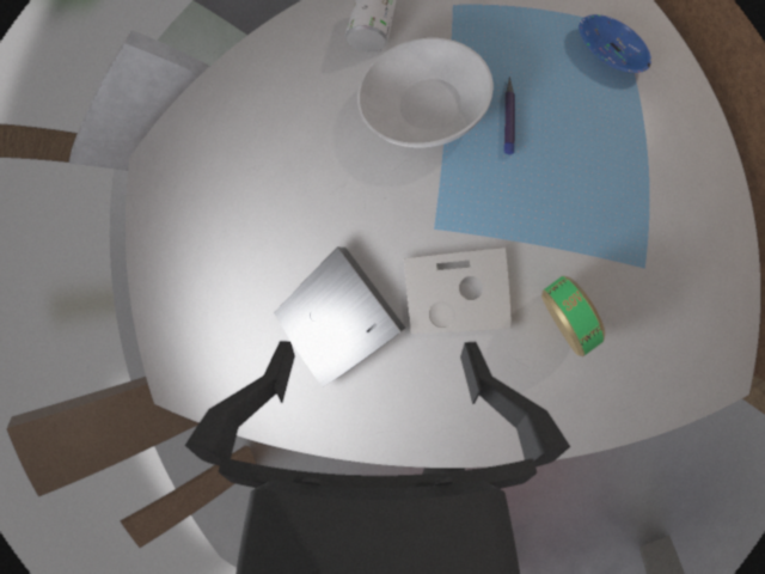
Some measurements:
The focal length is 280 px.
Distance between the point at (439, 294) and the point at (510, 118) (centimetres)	23.8 centimetres
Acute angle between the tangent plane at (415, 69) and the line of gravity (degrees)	55 deg
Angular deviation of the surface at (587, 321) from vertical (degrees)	88 deg
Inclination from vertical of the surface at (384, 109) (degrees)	53 deg
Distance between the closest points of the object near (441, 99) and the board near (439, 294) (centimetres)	12.7 centimetres
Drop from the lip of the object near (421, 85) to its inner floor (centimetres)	4.5 centimetres
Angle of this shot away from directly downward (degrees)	22 deg
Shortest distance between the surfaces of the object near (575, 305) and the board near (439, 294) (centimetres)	3.8 centimetres
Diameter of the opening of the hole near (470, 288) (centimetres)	2.9 centimetres
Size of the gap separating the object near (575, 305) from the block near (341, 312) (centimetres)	17.1 centimetres
